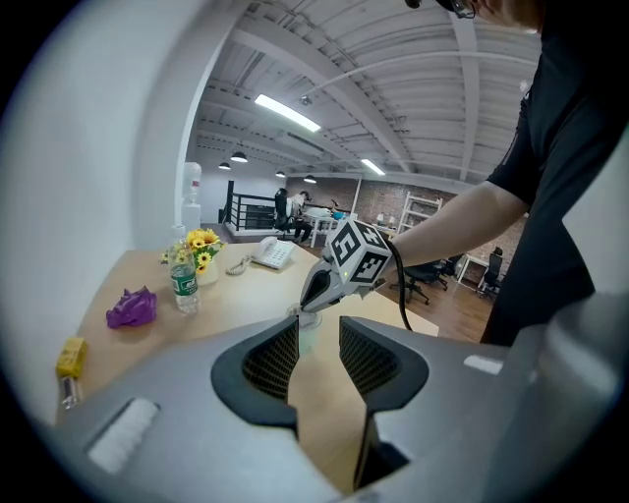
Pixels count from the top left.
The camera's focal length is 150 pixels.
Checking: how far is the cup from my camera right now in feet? 0.9
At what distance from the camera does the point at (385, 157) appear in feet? 12.2
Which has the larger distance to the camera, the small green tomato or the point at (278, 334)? not in the image
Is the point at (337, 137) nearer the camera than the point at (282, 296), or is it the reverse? point at (282, 296)
